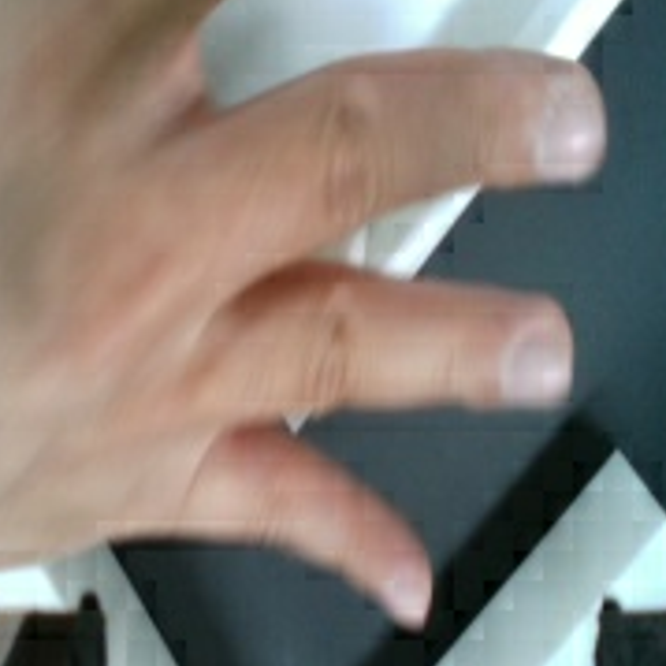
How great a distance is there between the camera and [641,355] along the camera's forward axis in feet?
0.67

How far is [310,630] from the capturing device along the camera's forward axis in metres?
0.21

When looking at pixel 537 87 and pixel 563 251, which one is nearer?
pixel 537 87

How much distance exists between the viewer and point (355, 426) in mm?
199

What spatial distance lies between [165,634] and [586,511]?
0.482 feet

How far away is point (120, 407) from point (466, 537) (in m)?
0.14

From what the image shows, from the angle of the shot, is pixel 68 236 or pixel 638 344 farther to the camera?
pixel 638 344

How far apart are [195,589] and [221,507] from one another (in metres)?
0.08

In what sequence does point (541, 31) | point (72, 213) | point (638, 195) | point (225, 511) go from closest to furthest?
point (72, 213) → point (225, 511) → point (541, 31) → point (638, 195)

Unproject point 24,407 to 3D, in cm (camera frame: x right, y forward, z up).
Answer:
(-5.3, 9.9, -0.7)

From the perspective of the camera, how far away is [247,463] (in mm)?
136

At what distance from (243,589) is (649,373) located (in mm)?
145

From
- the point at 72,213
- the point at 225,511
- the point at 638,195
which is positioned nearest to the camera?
the point at 72,213

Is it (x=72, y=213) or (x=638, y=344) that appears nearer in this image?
(x=72, y=213)

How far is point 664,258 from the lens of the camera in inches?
7.78

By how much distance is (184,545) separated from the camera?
0.663 feet

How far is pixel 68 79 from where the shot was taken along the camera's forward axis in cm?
9.0

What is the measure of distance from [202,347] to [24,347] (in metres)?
0.03

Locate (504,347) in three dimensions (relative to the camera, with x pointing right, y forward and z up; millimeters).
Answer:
(35, 121, -2)

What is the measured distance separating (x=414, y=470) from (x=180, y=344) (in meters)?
0.12

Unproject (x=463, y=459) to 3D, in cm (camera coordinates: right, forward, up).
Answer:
(4.5, 20.4, -2.5)

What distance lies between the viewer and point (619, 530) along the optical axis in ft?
0.62

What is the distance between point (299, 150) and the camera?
0.10m
